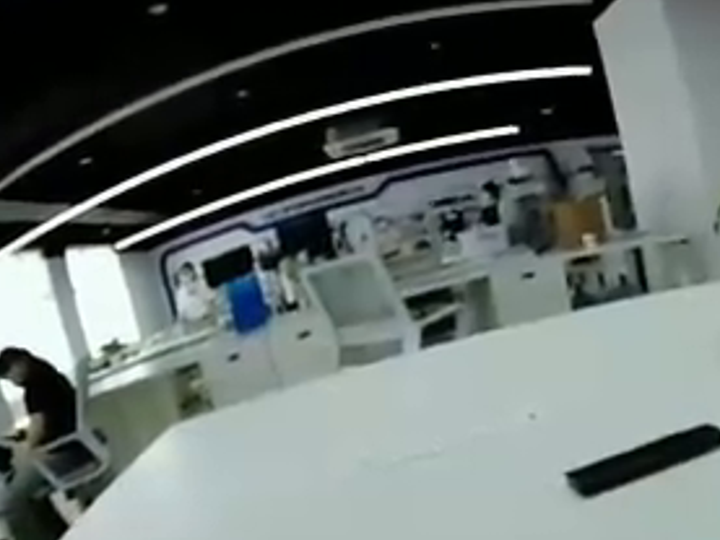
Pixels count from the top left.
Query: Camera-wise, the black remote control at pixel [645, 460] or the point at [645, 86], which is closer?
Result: the black remote control at pixel [645, 460]
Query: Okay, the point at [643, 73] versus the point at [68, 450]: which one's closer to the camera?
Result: the point at [68, 450]
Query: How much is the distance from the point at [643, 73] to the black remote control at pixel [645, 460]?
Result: 3.30 metres
